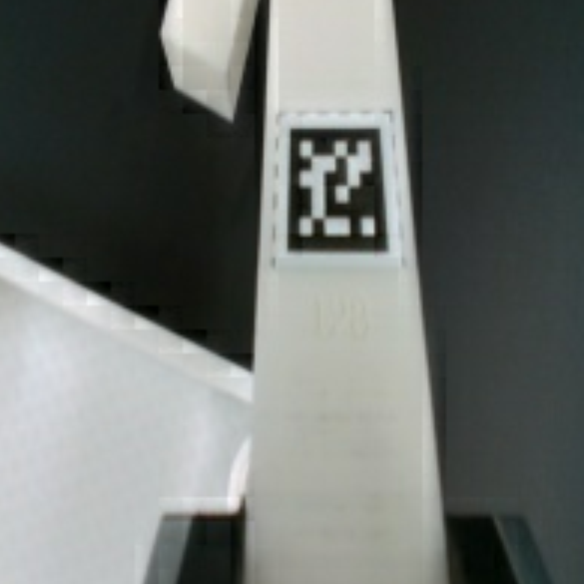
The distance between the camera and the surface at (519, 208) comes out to 241 millimeters.
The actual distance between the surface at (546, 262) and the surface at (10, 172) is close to 265 millimeters.
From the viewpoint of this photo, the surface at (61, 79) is 239 millimeters away.
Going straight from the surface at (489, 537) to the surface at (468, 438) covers 154 millimeters.
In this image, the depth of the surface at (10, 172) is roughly 231 millimeters.
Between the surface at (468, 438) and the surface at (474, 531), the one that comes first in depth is the surface at (474, 531).
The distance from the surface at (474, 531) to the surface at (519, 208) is 188 millimeters.
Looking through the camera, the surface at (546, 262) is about 238 millimeters away.
